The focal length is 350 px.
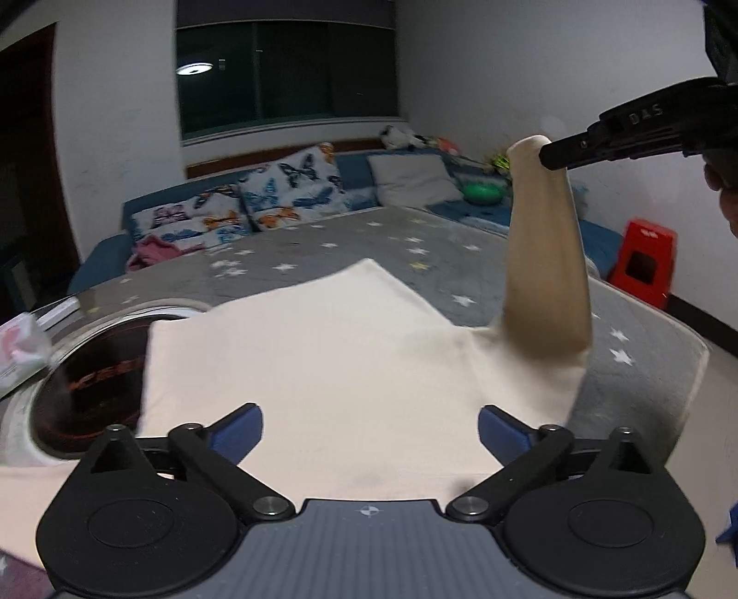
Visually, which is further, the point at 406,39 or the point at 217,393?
the point at 406,39

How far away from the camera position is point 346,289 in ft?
1.25

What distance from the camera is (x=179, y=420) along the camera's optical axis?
0.725 ft

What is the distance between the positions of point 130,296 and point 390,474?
48.0 cm

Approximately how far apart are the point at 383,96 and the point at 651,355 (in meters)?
3.31

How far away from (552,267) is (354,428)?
0.18 m

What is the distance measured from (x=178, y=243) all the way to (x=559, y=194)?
1665 millimetres

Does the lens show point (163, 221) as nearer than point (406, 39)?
Yes

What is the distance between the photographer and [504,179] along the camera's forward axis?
6.671 feet

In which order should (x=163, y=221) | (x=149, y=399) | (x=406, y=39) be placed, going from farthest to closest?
1. (x=406, y=39)
2. (x=163, y=221)
3. (x=149, y=399)

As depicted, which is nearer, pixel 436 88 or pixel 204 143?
pixel 204 143

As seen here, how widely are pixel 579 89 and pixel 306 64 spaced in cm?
213.9

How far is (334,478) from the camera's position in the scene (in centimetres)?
18.1

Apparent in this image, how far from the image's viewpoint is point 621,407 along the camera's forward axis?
209 mm

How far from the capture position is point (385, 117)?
9.163ft

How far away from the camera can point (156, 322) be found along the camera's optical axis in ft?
1.11

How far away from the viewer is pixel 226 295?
41.0 centimetres

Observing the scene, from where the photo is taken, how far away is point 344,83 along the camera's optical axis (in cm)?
250.4

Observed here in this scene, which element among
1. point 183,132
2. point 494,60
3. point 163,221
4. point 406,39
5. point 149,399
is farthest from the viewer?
point 406,39

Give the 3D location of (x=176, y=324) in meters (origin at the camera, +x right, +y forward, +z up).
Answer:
(-0.217, 0.339, -0.002)

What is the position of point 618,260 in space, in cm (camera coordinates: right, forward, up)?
(126.0, 138.8, 32.1)

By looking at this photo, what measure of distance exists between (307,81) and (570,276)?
118.83 inches

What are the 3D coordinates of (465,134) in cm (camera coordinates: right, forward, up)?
(76.1, 237.4, 151.2)
